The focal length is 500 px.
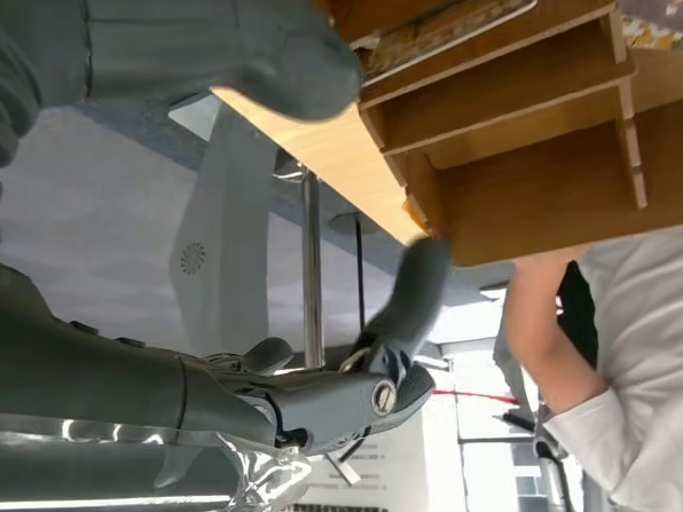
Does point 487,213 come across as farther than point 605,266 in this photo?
No

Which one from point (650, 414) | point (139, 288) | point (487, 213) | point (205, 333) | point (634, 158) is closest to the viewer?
point (634, 158)

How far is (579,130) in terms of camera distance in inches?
10.20

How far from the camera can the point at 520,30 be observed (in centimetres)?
18.3

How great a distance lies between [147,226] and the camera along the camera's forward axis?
2.552m

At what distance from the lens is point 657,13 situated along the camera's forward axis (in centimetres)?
20.9

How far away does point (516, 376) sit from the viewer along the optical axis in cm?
348.1

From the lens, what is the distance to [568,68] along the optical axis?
0.194 metres

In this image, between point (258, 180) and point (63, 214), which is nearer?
point (258, 180)

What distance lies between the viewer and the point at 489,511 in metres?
5.626

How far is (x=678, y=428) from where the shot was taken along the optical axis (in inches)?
26.12

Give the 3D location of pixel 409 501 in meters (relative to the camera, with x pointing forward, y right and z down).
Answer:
(5.293, 0.734, 2.654)

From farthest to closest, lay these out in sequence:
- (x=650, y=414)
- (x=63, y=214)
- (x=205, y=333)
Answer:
(x=63, y=214), (x=205, y=333), (x=650, y=414)

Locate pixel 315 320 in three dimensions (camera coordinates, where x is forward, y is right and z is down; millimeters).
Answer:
(1706, -90, 222)

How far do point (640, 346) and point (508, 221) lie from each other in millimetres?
605

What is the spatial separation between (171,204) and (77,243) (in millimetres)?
814

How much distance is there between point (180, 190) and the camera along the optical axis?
2214 millimetres

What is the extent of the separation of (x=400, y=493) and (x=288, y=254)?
3652mm

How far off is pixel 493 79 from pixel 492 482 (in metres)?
6.369

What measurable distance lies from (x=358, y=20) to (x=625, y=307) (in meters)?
0.740

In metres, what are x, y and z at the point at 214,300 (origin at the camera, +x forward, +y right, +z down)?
(1.294, -0.334, 0.118)

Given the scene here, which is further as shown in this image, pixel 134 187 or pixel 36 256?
pixel 36 256

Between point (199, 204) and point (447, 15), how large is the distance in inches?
53.21
